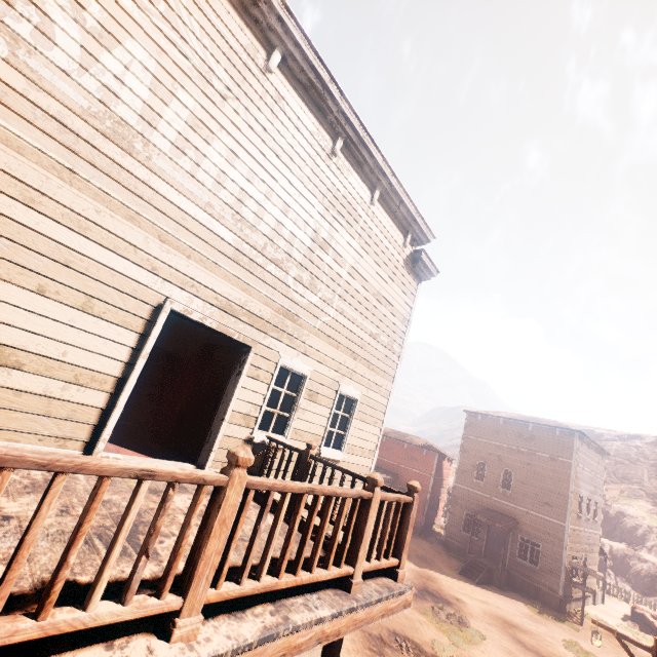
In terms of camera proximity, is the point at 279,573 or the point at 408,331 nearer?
the point at 279,573

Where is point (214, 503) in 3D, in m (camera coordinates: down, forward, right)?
(1.16, 2.18, -0.76)

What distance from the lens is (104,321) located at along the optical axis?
4293 millimetres

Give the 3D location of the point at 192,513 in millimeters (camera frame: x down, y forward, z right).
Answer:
(1149, 2037, -843)

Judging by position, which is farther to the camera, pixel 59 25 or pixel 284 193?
pixel 284 193

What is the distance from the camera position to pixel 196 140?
509 cm

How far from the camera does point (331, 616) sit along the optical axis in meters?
2.78

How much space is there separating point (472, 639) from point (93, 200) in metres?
19.2

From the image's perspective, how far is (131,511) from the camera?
1.78 m

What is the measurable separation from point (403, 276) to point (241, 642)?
9049 millimetres

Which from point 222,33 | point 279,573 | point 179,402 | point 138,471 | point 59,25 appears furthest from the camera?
point 179,402

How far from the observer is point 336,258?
24.9 feet

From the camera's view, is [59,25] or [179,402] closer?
[59,25]

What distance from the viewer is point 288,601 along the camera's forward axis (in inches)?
108

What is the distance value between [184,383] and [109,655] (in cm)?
581

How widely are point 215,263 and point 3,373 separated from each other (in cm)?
292

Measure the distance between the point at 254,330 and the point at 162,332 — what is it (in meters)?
4.37

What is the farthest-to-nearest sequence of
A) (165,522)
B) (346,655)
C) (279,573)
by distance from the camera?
(346,655), (165,522), (279,573)

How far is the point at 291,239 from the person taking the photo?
6.57 meters

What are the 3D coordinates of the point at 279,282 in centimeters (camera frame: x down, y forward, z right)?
(-89, 641, -95)

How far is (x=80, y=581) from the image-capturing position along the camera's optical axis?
2180 millimetres

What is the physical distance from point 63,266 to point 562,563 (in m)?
29.0

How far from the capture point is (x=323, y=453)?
7.50 metres
